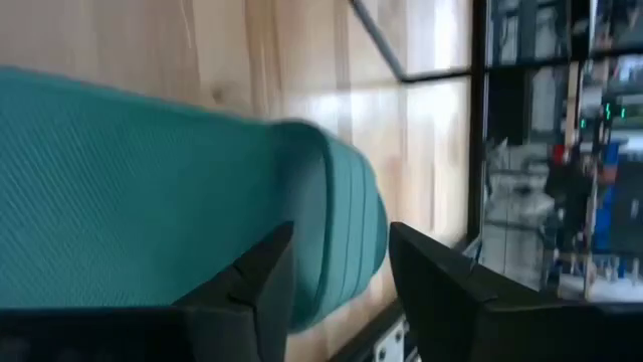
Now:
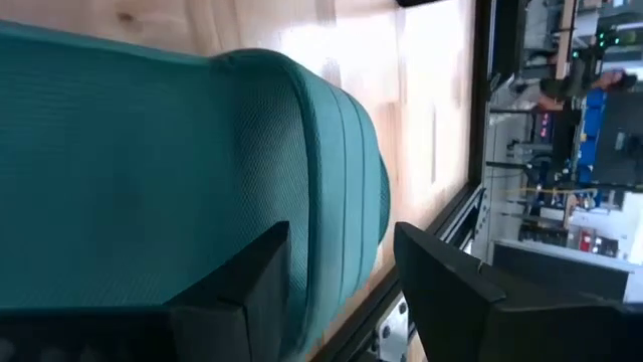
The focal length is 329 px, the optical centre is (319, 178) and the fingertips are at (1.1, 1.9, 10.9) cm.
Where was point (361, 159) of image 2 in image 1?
[362, 196]
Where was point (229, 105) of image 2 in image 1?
[274, 152]
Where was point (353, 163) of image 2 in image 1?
[356, 198]
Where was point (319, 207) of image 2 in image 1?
[331, 231]
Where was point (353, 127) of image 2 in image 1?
[358, 171]
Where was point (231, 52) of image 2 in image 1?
[280, 123]
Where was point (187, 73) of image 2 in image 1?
[249, 134]
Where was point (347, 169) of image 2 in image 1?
[353, 199]
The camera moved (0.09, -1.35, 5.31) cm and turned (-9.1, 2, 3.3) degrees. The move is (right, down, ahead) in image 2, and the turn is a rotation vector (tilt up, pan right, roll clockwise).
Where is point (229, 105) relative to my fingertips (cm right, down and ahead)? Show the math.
In image 1: (274, 152)
Lens distortion: small
Corrected for the turn = (274, 152) rotated by (9.1, -2, -3.3) degrees = (258, 101)
Parallax in x = 258 − 229 = 29 px
Pixels from centre = 258 − 319 = -61 px
Depth = (focal length × move right − pixels from centre × move ahead) ÷ parallax = (329 × 0.09 − (-61) × 5.31) ÷ 29 = (29.61 − (-323.91)) ÷ 29 = 353.52 ÷ 29 = 12.2 cm
Right of the camera = (x − centre x) × depth ÷ focal length = (229 − 319) × 12.2 ÷ 329 = -3.3 cm
Down from the camera = (y − centre y) × depth ÷ focal length = (105 − 178) × 12.2 ÷ 329 = -2.7 cm
Offset = (right, down, depth) − fingertips = (-3.3, -2.7, 12.2) − (1.1, 1.9, 10.9) = (-4.4, -4.6, 1.3) cm
Between the fingers? no
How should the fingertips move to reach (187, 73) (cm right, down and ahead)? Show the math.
In image 1: (249, 134)
Lens distortion: small
Corrected for the turn = (249, 134) rotated by (9.1, -2, -3.3) degrees = (230, 83)
Parallax in x = 230 − 187 = 43 px
Pixels from centre = 230 − 319 = -89 px
Depth = (focal length × move right − pixels from centre × move ahead) ÷ parallax = (329 × 0.09 − (-89) × 5.31) ÷ 43 = (29.61 − (-472.59)) ÷ 43 = 502.2 ÷ 43 = 11.7 cm
Right of the camera = (x − centre x) × depth ÷ focal length = (187 − 319) × 11.7 ÷ 329 = -4.7 cm
Down from the camera = (y − centre y) × depth ÷ focal length = (73 − 178) × 11.7 ÷ 329 = -3.7 cm
Offset = (right, down, depth) − fingertips = (-4.7, -3.7, 11.7) − (1.1, 1.9, 10.9) = (-5.8, -5.6, 0.8) cm
Between the fingers? no
